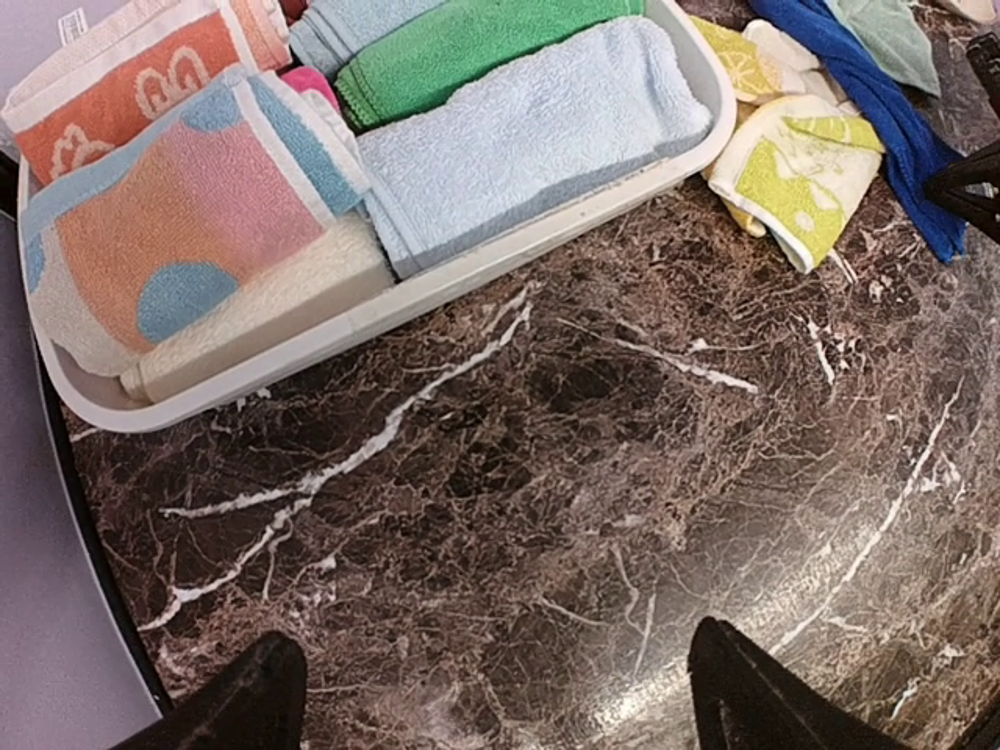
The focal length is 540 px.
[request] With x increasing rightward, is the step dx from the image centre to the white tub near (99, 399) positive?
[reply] no
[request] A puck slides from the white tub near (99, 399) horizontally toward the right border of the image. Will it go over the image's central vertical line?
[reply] yes
